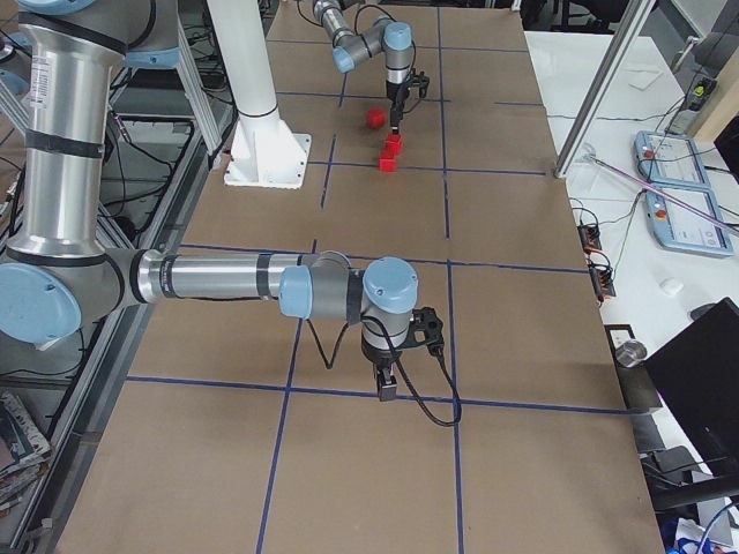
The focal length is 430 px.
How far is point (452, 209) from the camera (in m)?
1.357
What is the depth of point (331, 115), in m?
1.636
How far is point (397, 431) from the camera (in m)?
0.967
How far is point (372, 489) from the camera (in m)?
0.897
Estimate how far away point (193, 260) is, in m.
0.728
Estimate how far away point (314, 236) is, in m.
1.299
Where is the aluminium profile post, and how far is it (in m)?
(633, 17), 1.021 m
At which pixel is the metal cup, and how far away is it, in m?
(628, 354), 1.085 m
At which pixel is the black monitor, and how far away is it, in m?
(694, 374), 0.861 m
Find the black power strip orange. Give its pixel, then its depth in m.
(589, 234), 1.387 m
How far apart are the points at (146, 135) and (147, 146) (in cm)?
13.7
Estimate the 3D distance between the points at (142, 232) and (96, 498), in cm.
161.7
